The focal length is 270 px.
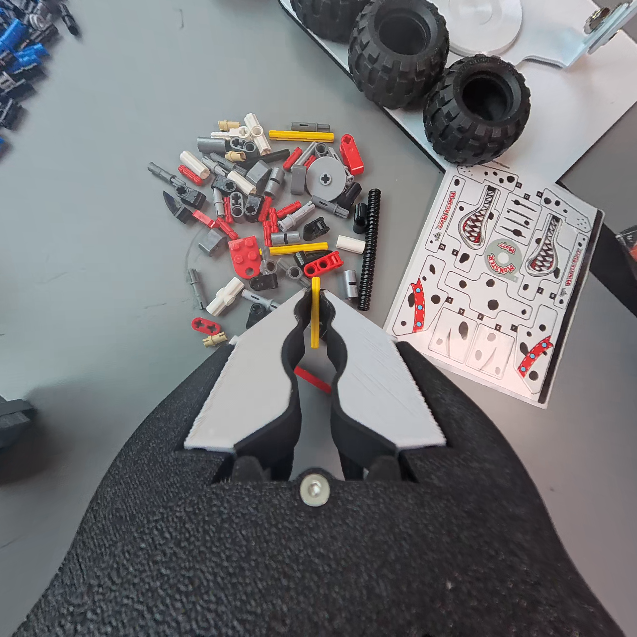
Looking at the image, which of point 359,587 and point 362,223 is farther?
point 362,223

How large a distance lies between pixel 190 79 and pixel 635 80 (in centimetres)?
29.3

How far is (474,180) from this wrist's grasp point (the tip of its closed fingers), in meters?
0.12

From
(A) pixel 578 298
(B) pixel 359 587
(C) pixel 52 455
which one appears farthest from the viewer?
(A) pixel 578 298

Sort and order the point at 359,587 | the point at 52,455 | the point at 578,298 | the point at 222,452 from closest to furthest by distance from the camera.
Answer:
the point at 359,587
the point at 222,452
the point at 52,455
the point at 578,298

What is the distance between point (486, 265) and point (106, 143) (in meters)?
0.24

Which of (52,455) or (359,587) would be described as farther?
(52,455)

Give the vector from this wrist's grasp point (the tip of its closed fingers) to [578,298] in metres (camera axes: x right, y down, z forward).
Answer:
(0.160, 0.002, 0.012)

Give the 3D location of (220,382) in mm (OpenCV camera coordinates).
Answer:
(-29, 19, 80)

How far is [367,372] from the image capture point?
0.08 m

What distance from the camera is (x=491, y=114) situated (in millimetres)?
161

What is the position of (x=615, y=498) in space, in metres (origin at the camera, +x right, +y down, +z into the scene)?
(0.171, 0.103, 0.154)

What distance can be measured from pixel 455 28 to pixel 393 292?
16.9 cm

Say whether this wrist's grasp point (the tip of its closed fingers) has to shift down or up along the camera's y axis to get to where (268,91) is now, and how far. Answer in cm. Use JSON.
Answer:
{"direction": "up", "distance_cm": 12.8}

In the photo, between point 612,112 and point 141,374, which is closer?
point 141,374

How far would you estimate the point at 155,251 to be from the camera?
0.503ft

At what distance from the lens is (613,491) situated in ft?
0.51

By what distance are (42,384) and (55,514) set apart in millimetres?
66

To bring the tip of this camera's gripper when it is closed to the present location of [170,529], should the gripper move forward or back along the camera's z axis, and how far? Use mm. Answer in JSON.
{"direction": "back", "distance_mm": 106}

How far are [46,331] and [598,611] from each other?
22.1 cm

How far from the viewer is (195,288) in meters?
0.15

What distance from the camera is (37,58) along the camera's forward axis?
155 millimetres

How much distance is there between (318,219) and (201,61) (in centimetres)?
12.7

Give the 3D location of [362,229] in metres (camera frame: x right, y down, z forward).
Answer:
(0.025, -0.052, 0.155)

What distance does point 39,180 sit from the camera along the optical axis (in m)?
0.15

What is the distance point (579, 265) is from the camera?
6.53 inches

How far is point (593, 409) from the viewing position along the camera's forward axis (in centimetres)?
15.9
